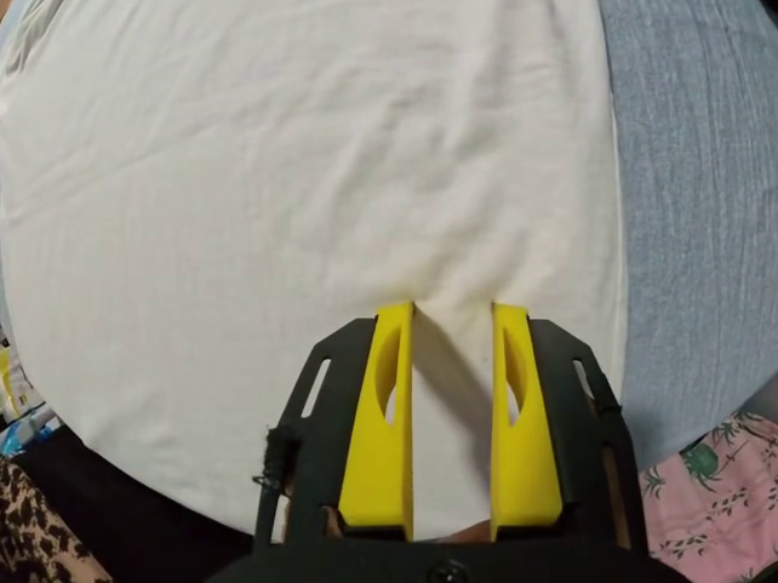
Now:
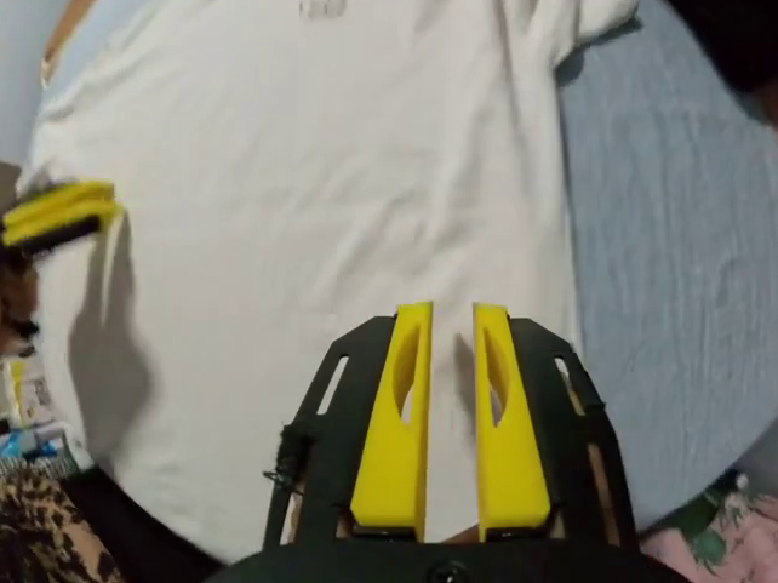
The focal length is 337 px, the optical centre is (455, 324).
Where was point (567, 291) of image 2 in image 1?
[615, 206]
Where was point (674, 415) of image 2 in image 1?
[709, 345]
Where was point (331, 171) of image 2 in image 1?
[319, 71]
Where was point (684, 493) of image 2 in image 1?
[710, 422]
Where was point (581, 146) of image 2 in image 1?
[620, 45]
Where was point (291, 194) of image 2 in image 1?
[270, 104]
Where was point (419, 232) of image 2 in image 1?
[439, 137]
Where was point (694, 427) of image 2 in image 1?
[726, 358]
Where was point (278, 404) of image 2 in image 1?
[279, 360]
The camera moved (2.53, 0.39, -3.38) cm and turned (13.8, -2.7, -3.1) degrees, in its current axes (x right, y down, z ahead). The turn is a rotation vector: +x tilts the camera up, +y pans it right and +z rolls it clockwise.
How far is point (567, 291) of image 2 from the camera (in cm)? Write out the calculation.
Same point in image 1: (615, 206)
Lens distortion: too large to triangulate
Depth ≈ 20.7 cm
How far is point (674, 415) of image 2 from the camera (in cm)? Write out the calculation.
Same point in image 1: (709, 345)
Lens distortion: too large to triangulate
Depth ≈ 21.8 cm
